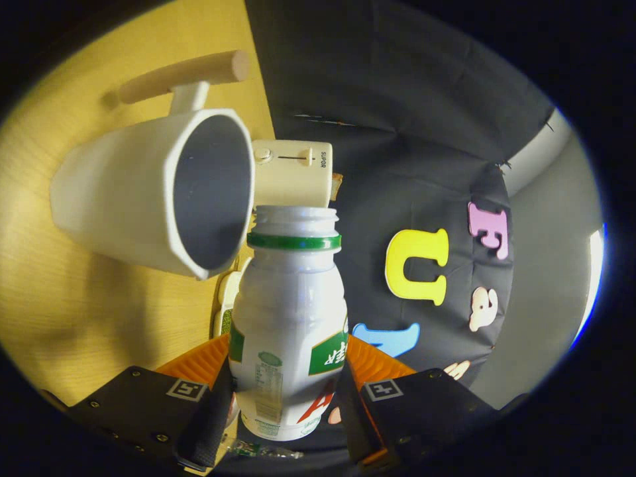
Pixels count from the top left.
Q: Depth reading at point (382, 131)?
A: about 90 cm
Q: How far from the camera would you say point (302, 375) is?
A: about 8 cm
Q: How far is point (382, 131) from point (396, 179)?
A: about 32 cm
Q: Taking point (267, 368) as the closer one, how much farther is point (396, 179)?
A: about 75 cm
Q: What is the depth value of point (207, 299)?
A: about 33 cm
